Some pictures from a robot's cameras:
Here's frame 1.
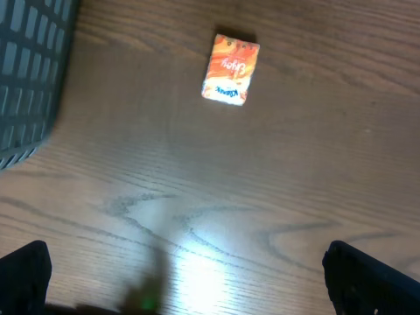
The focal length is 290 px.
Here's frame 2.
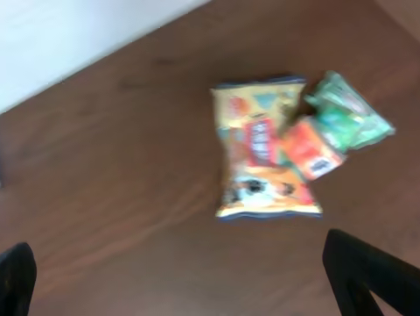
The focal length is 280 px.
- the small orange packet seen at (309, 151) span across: 2.0 inches.
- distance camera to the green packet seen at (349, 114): 15.5 inches.
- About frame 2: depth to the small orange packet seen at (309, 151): 14.6 inches.
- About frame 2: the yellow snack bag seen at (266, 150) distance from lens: 16.4 inches.
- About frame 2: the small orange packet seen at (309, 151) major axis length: 2.9 inches.
